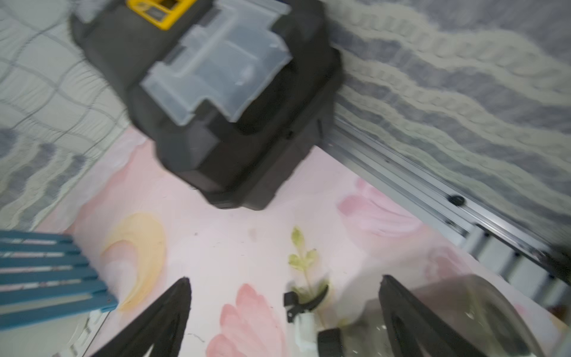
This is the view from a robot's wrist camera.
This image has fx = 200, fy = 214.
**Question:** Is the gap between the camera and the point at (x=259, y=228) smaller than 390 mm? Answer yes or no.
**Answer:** Yes.

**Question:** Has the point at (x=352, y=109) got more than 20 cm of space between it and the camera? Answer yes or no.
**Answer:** Yes.

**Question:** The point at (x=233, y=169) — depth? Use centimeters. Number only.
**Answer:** 18.8

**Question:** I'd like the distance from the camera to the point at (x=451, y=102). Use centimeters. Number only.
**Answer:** 18.7

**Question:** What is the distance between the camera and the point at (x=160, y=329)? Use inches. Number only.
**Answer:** 2.9

